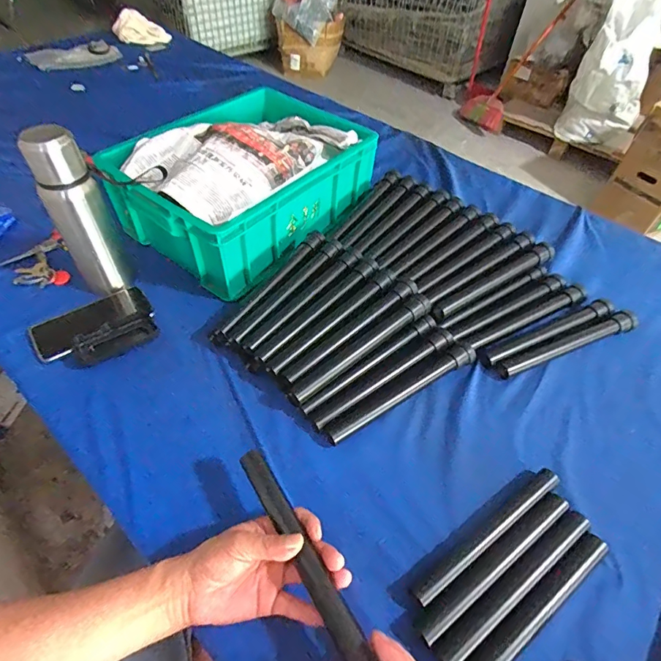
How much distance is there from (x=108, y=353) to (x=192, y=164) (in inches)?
12.20

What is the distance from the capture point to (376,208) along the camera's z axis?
78.0cm

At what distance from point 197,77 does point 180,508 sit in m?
1.187

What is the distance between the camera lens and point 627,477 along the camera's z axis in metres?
0.520

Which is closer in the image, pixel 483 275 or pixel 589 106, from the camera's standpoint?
pixel 483 275

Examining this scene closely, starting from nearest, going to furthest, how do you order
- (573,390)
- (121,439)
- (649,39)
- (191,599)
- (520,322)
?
(191,599) < (121,439) < (573,390) < (520,322) < (649,39)

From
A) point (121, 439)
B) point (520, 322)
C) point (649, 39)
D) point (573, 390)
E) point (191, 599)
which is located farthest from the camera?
point (649, 39)

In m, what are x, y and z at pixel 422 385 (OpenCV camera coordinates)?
(0.127, 0.076, 0.576)

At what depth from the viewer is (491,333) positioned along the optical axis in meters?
0.636

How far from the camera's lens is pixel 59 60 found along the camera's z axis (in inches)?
46.16

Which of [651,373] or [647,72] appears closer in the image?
[651,373]

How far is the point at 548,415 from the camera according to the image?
1.861 feet

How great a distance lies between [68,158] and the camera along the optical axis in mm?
520

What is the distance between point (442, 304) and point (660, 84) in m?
2.233

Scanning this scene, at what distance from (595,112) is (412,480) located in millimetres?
2257

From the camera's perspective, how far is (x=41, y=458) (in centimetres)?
115.0

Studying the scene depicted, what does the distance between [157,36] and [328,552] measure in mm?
1682

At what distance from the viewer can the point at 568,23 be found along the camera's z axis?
7.135 ft

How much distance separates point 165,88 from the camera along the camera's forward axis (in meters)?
1.257

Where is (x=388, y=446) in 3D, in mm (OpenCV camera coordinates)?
(73, 145, 523)

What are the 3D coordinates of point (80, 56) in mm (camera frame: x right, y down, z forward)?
(-735, -804, 1228)

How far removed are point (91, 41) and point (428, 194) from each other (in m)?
1.218

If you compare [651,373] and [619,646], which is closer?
[619,646]
